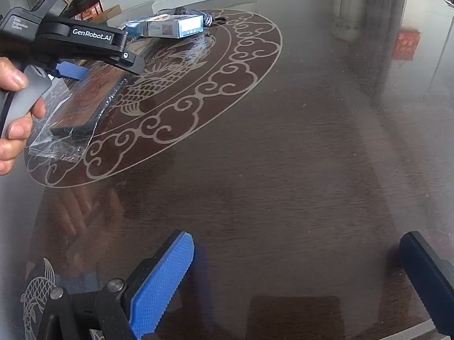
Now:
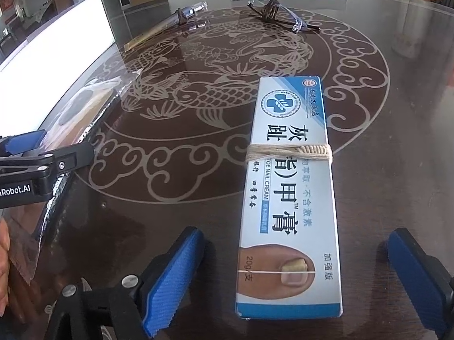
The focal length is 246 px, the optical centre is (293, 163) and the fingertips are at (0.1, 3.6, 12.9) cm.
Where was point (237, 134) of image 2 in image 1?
[149, 117]
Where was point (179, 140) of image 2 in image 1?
[108, 132]
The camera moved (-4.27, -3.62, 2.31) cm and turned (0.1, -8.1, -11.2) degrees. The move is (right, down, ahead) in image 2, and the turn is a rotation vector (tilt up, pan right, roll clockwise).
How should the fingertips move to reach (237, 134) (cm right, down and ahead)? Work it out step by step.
In image 1: (149, 117)
Lens distortion: too large to triangulate
Depth by eye ≈ 15.6 cm
Right of the camera ≈ -3.7 cm
Down from the camera ≈ -1.9 cm
From the fingertips = (right, down, depth) − fingertips = (-3.7, -1.9, 15.6) − (0.1, 3.6, 12.9) = (-3.8, -5.5, 2.7) cm
Between the fingers? no
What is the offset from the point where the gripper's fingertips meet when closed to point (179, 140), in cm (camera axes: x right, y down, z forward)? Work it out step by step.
In image 1: (108, 132)
Lens distortion: too large to triangulate
Depth by eye ≈ 15.4 cm
Right of the camera ≈ -7.8 cm
Down from the camera ≈ -1.6 cm
From the fingertips = (right, down, depth) − fingertips = (-7.8, -1.6, 15.4) − (0.1, 3.6, 12.9) = (-7.9, -5.2, 2.5) cm
Between the fingers? no
